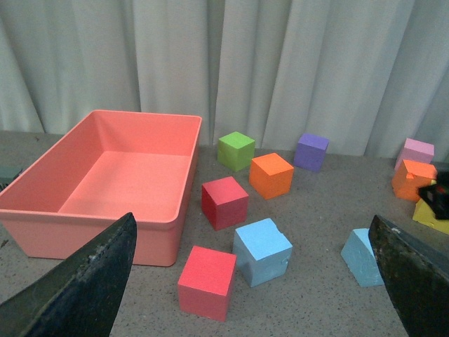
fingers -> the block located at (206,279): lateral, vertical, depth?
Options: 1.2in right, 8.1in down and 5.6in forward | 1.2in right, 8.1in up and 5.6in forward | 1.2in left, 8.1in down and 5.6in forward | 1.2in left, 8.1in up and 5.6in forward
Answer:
1.2in left, 8.1in down and 5.6in forward
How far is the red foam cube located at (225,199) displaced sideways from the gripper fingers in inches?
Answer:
0.3in left.
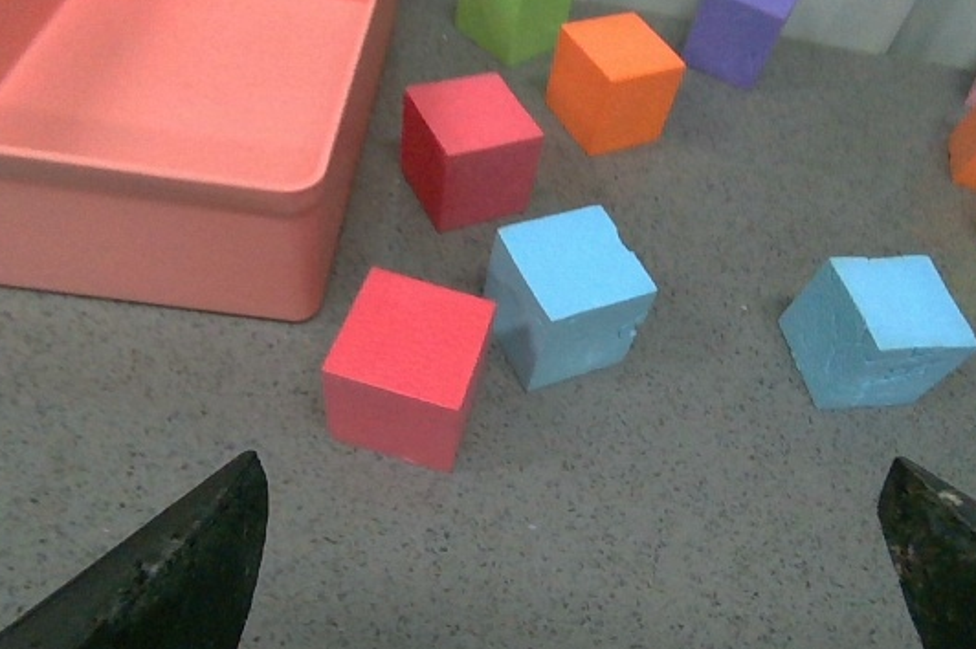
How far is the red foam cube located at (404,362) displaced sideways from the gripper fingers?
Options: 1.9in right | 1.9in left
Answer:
1.9in left
